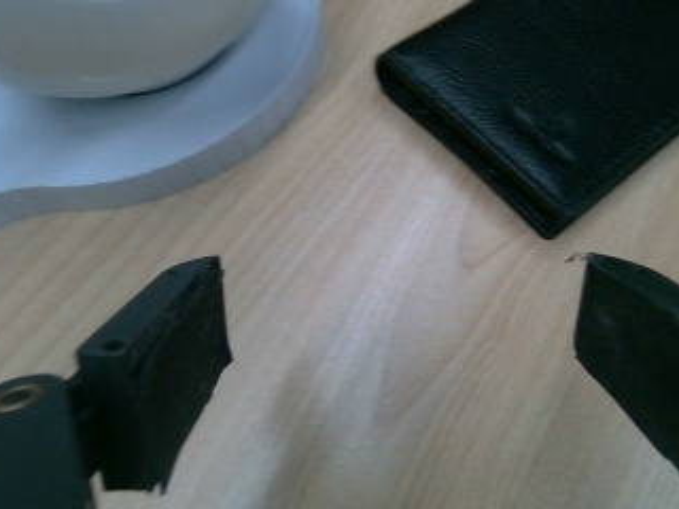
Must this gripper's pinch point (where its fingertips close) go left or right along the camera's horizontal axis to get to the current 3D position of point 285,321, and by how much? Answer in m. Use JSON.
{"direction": "left", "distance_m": 0.030}

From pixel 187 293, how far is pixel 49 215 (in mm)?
123

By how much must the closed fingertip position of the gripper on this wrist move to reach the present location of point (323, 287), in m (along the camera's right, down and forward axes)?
(-0.018, 0.003, 0.039)

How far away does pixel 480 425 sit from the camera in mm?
130

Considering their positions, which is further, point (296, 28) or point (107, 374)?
point (296, 28)

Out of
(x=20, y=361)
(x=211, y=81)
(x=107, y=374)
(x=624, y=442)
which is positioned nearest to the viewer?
(x=107, y=374)

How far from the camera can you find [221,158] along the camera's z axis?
171mm

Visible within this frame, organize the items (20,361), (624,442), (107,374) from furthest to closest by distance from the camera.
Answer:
(20,361), (624,442), (107,374)

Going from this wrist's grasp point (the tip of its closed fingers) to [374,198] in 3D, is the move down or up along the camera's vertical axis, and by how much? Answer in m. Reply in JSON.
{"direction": "up", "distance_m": 0.028}

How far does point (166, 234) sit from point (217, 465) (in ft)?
0.26

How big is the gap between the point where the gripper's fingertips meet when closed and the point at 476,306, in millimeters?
46

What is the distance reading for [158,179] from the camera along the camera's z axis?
166 millimetres

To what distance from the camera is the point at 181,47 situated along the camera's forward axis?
0.14m

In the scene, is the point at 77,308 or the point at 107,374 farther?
the point at 77,308

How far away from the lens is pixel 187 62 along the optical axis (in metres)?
0.15

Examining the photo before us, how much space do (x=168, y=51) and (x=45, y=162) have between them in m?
0.07

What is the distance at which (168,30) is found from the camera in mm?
132

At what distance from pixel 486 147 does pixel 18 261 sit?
16.8 cm

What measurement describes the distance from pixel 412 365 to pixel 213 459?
64 mm

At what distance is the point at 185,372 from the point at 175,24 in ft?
0.34

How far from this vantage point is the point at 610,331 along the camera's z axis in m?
0.09

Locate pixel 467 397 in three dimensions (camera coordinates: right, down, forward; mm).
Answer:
(38, 42, 134)

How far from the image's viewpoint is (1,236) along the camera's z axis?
0.17 meters

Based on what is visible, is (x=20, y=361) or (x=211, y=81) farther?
(x=211, y=81)

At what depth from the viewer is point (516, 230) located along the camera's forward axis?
156 millimetres

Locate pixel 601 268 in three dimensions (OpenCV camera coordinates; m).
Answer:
(0.051, 0.003, 0.087)

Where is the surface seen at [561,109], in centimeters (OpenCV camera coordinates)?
(7.7, -5.1, 15.7)
